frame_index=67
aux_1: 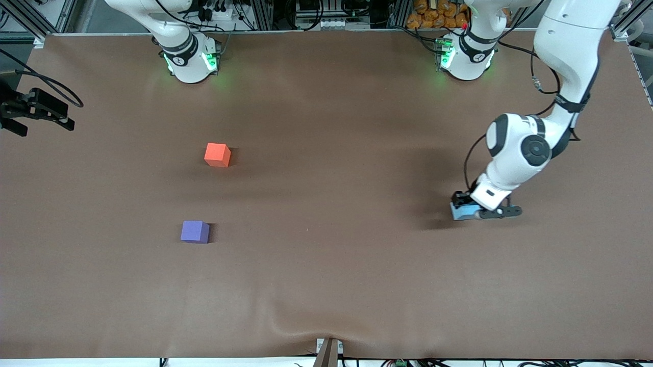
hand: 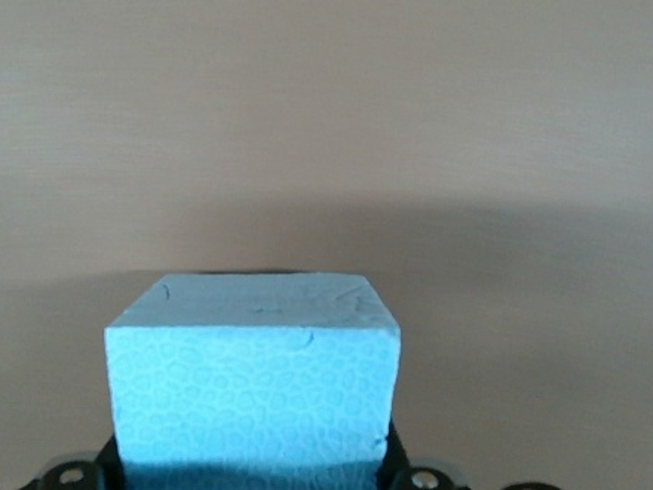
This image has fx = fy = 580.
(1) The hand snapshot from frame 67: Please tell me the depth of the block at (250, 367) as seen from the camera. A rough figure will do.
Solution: 12 cm
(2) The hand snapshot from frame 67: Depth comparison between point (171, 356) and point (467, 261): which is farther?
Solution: point (467, 261)
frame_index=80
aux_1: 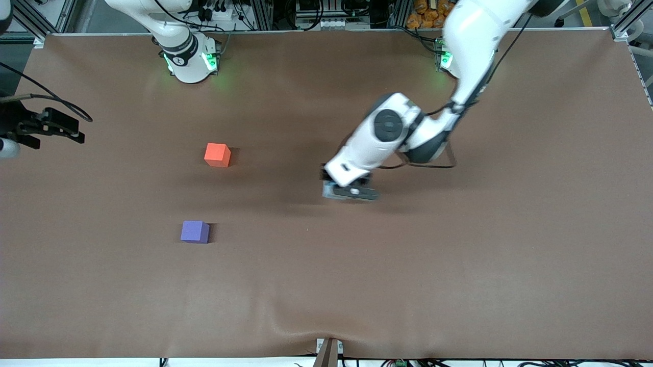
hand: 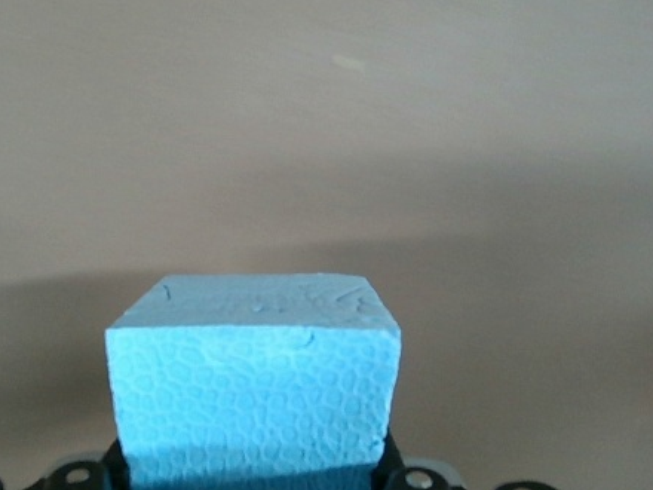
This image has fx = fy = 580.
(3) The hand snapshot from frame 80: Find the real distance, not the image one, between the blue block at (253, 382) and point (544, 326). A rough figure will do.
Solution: 25 cm
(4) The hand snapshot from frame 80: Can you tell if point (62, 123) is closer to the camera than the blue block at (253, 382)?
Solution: no
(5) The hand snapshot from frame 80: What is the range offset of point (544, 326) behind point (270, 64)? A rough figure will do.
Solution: 7 cm
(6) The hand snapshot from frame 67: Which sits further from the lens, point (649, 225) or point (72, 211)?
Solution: point (649, 225)
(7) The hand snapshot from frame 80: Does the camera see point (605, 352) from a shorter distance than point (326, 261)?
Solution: no
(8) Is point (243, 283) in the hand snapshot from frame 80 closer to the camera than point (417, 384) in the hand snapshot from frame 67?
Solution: yes
